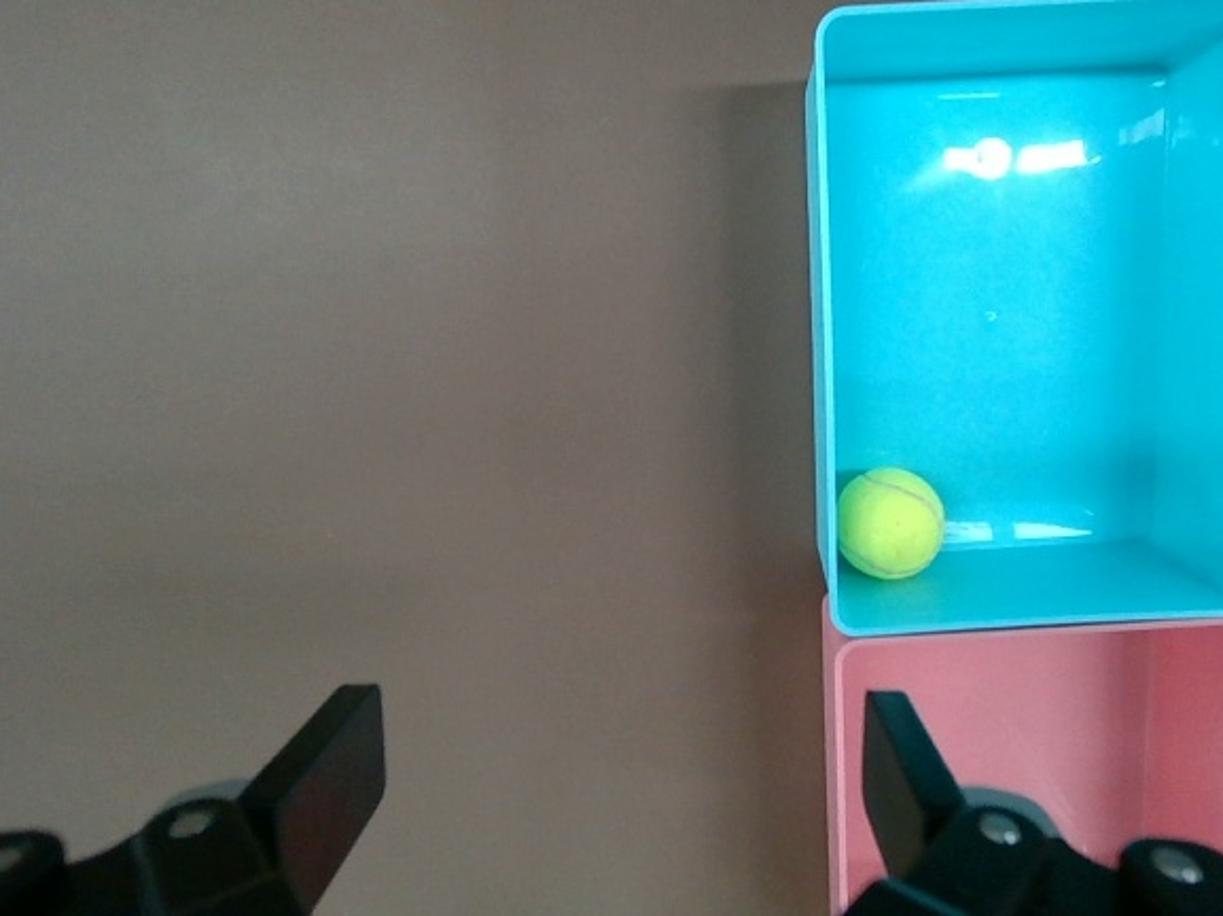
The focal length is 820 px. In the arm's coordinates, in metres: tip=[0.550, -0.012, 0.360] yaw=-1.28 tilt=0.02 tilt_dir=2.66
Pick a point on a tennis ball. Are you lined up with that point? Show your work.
Tennis ball: pixel (893, 518)
Spot straight below the gripper: (668, 431)
Error right in the image ≈ 0.132 m
Error up in the image ≈ -0.047 m
Image right, in the arm's axes = (cos(yaw), sin(yaw)) = (cos(-1.28), sin(-1.28)) = (0.287, -0.958)
Image up, in the arm's axes = (-sin(yaw), cos(yaw)) = (0.958, 0.287)
Move = error right × image right + error up × image up = 0.132 × (0.287, -0.958) + (-0.047) × (0.958, 0.287) = (-0.007, -0.140) m
Goal = tip + move = (0.550, -0.012) + (-0.007, -0.140) = (0.543, -0.152) m
Length of the move = √((-0.007)² + (-0.140)²) = 0.140 m
Lined up (within 0.02 m)? 0.140 ≥ 0.02, so no
